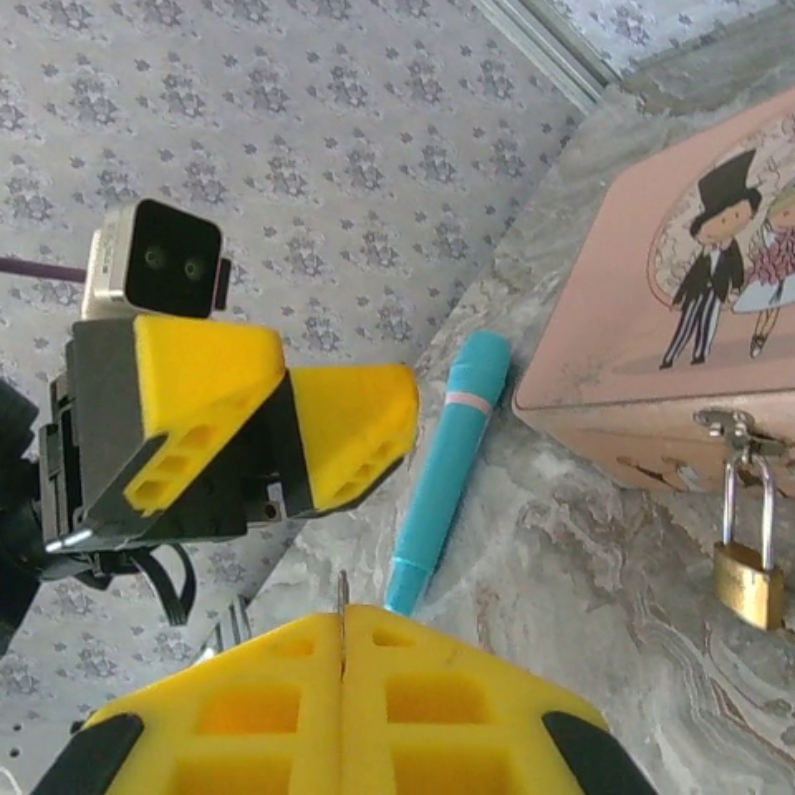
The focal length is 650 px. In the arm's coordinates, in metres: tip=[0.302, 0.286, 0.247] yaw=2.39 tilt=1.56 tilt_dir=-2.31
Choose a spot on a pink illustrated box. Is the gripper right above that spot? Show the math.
Pink illustrated box: at (731, 315)
Where the gripper would land: right of the image
Error right in the image ≈ 0.092 m, ignoring height (the point only appears left of the landing spot because of the viewpoint)
Error up in the image ≈ 0.179 m
Image right, in the arm's axes = (cos(yaw), sin(yaw)) = (cos(2.39), sin(2.39)) = (-0.731, 0.683)
Image up, in the arm's axes = (-sin(yaw), cos(yaw)) = (-0.683, -0.731)
Move = error right × image right + error up × image up = 0.092 × (-0.731, 0.683) + 0.179 × (-0.683, -0.731) = (-0.190, -0.068) m
Goal = tip + move = (0.302, 0.286) + (-0.190, -0.068) = (0.112, 0.218) m
Distance to move = √((-0.190)² + (-0.068)²) = 0.202 m
Lined up (within 0.02 m)? 0.202 ≥ 0.02, so no
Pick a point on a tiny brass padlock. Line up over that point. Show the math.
Tiny brass padlock: at (749, 583)
Where the gripper would land: right of the image
Error right in the image ≈ 0.021 m, ignoring height (the point only appears left of the landing spot because of the viewpoint)
Error up in the image ≈ 0.132 m
Image right, in the arm's axes = (cos(yaw), sin(yaw)) = (cos(2.39), sin(2.39)) = (-0.731, 0.683)
Image up, in the arm's axes = (-sin(yaw), cos(yaw)) = (-0.683, -0.731)
Move = error right × image right + error up × image up = 0.021 × (-0.731, 0.683) + 0.132 × (-0.683, -0.731) = (-0.106, -0.082) m
Goal = tip + move = (0.302, 0.286) + (-0.106, -0.082) = (0.196, 0.204) m
Distance to move = √((-0.106)² + (-0.082)²) = 0.134 m
Lined up already (within 0.02 m)? 0.134 ≥ 0.02, so no
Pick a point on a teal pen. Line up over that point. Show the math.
Teal pen: at (449, 464)
Where the gripper would land: right of the image
Error right in the image ≈ -0.093 m
Error up in the image ≈ 0.355 m
Image right, in the arm's axes = (cos(yaw), sin(yaw)) = (cos(2.39), sin(2.39)) = (-0.731, 0.683)
Image up, in the arm's axes = (-sin(yaw), cos(yaw)) = (-0.683, -0.731)
Move = error right × image right + error up × image up = -0.093 × (-0.731, 0.683) + 0.355 × (-0.683, -0.731) = (-0.174, -0.323) m
Goal = tip + move = (0.302, 0.286) + (-0.174, -0.323) = (0.128, -0.037) m
Distance to move = √((-0.174)² + (-0.323)²) = 0.367 m
Lined up already (within 0.02 m)? 0.367 ≥ 0.02, so no
